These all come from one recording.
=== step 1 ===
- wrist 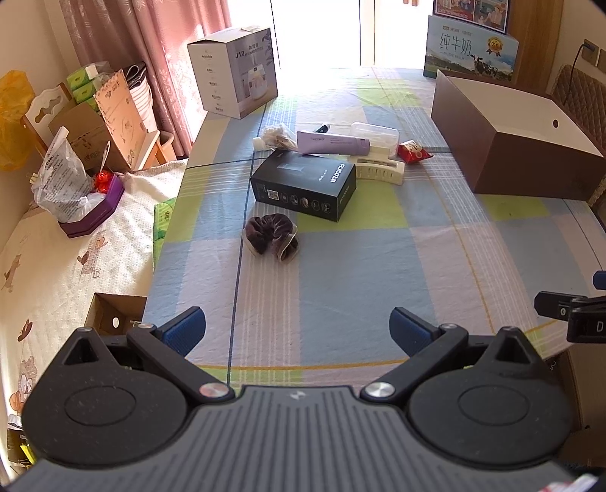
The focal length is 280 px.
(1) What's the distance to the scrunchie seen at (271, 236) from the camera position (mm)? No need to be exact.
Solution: 309
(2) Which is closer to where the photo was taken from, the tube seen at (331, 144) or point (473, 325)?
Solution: point (473, 325)
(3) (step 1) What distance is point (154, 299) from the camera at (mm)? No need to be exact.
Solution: 296
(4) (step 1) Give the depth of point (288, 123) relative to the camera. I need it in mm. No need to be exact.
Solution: 501
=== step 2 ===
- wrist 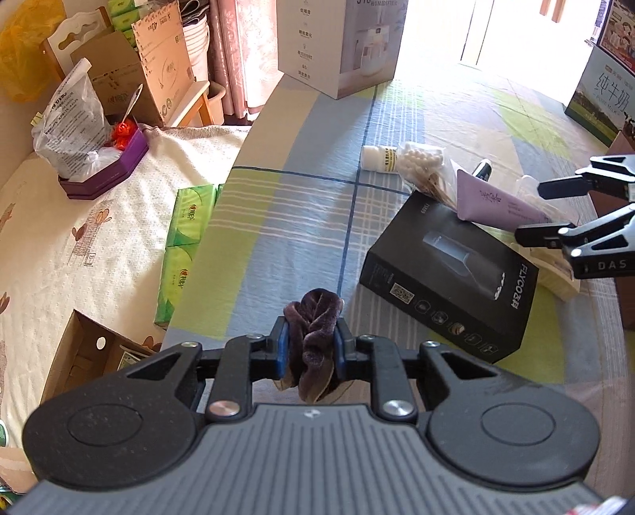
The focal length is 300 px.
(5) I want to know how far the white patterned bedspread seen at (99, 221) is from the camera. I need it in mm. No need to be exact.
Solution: 563
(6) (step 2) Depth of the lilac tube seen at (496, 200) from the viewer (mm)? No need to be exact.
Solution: 194
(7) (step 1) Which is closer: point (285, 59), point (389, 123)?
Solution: point (389, 123)
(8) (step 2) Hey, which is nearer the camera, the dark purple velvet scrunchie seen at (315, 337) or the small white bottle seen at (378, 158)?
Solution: dark purple velvet scrunchie
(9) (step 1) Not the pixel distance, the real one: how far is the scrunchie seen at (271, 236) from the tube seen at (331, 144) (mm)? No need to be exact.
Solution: 165
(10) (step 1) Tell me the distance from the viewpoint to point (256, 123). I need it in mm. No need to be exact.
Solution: 511
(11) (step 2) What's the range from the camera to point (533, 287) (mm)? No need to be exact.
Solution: 165
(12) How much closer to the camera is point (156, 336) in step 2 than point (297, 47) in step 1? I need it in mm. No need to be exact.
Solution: 981
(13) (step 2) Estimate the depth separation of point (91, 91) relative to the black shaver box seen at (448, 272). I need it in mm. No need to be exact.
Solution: 383
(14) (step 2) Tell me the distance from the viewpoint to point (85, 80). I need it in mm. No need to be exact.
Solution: 515
